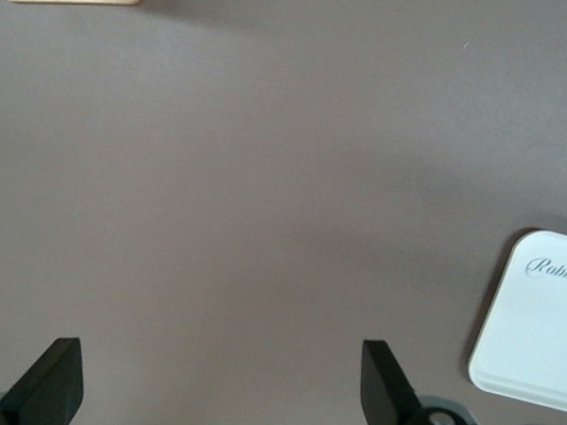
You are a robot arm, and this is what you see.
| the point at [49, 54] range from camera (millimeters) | 522 |
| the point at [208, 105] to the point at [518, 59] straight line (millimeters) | 357 |
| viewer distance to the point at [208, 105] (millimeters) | 544 |
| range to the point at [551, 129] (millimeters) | 567 |
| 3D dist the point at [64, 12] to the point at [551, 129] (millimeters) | 579 |
